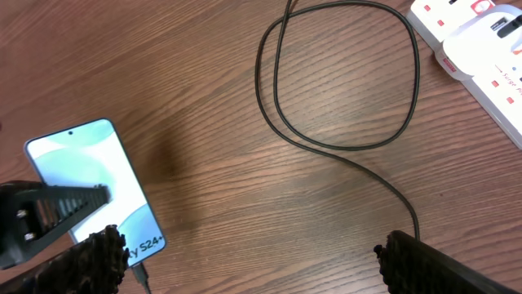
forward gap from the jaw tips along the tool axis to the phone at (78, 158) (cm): 15.1
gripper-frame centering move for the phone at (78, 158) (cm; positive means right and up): [-17.3, -4.4]
